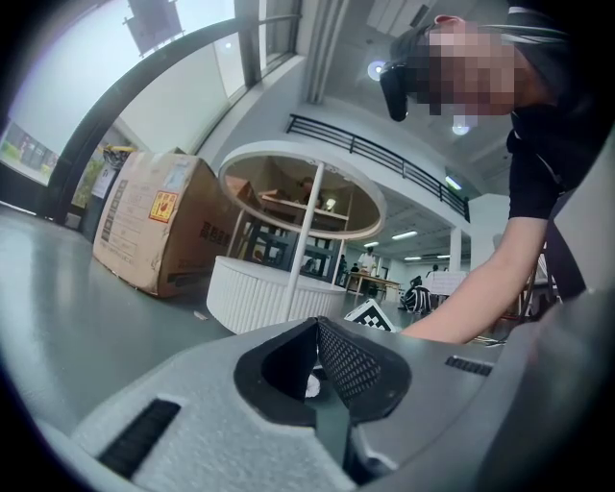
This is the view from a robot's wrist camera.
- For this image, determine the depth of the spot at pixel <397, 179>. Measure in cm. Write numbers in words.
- two hundred ninety-two centimetres
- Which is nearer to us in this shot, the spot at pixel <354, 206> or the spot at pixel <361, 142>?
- the spot at pixel <354, 206>
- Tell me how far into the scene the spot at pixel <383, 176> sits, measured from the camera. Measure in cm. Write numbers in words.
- two hundred eighty-seven centimetres
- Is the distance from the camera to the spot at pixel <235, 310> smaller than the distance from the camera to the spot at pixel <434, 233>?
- yes
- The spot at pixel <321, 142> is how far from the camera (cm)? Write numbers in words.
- two hundred ninety-nine centimetres
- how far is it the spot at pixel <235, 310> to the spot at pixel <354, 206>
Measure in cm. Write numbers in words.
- forty-one centimetres
